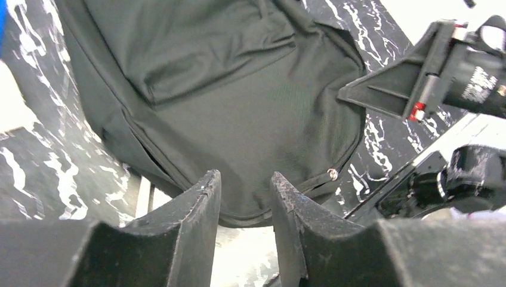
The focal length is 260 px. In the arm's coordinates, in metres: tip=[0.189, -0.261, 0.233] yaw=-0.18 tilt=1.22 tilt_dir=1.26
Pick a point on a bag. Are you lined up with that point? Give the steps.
Bag: at (211, 78)
Spot straight below the gripper: (195, 207)
Gap right in the image ≈ 0.000 m
Gap up in the image ≈ 0.151 m
Image right, in the arm's axes = (cos(yaw), sin(yaw)) = (cos(-0.18), sin(-0.18)) = (0.984, -0.179)
Image up, in the arm's axes = (-sin(yaw), cos(yaw)) = (0.179, 0.984)
Move = gap right × image right + gap up × image up = 0.000 × (0.984, -0.179) + 0.151 × (0.179, 0.984) = (0.027, 0.149) m
Goal = tip + move = (0.189, -0.261) + (0.027, 0.149) = (0.216, -0.112) m
Length of the move = √(0.027² + 0.149²) = 0.151 m
Lined up (within 0.02 m)? 0.151 ≥ 0.02, so no
